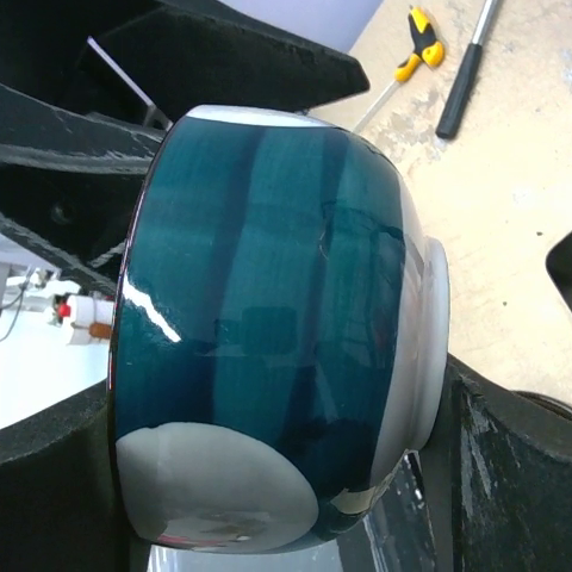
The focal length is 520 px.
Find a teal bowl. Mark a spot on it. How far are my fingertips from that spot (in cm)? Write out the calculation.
Where the fingertips would meet: pixel (293, 347), depth ≈ 15.0 cm
Teal bowl: pixel (273, 298), depth ≈ 8.8 cm
Forward = object depth - fingertip depth = 8.8 - 15.0 = -6.2 cm
Right of the fingertips ≈ -0.3 cm
Down from the fingertips ≈ -1.5 cm
Straight-line distance = √(forward² + right² + down²) = √((-6.2)² + (-0.3)² + (-1.5)²) = 6.4 cm
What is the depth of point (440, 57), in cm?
48.1
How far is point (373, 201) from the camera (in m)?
0.100
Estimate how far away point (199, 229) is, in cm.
9.1
